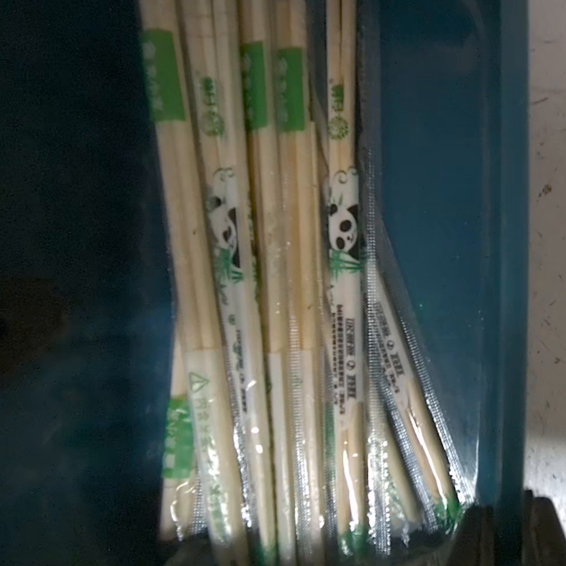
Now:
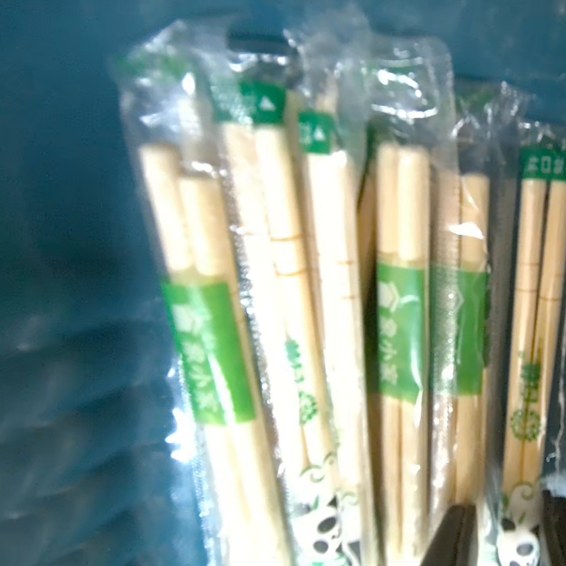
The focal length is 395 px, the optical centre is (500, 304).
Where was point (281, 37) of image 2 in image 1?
out of view
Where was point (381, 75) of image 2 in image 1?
out of view
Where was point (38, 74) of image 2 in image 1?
out of view
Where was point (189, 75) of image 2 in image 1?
out of view
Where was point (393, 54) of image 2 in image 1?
out of view
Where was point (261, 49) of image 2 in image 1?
out of view
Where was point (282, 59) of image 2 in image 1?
out of view
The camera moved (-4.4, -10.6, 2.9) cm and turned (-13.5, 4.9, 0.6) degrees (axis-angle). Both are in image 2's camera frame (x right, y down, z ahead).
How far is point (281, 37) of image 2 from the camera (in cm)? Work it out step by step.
Same point in image 1: out of view, so can't triangulate
Depth ~ 7.5 cm
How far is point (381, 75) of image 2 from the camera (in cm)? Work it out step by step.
Same point in image 1: out of view, so can't triangulate
Depth ~ 7.8 cm
